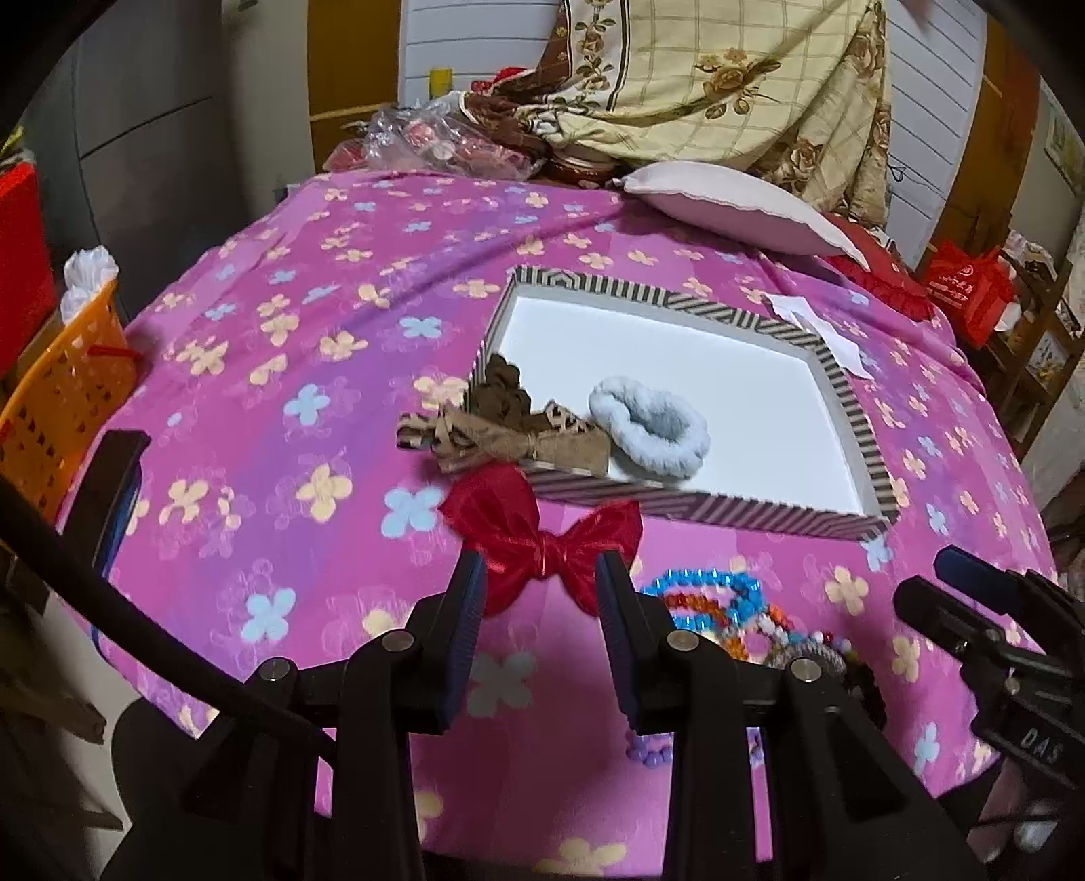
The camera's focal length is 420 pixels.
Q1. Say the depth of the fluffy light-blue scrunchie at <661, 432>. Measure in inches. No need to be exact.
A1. 10 in

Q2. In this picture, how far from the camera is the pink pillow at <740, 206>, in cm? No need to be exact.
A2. 47 cm

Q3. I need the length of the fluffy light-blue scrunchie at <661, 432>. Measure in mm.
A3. 82 mm

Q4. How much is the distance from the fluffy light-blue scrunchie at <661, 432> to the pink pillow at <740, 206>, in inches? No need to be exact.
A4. 18 in

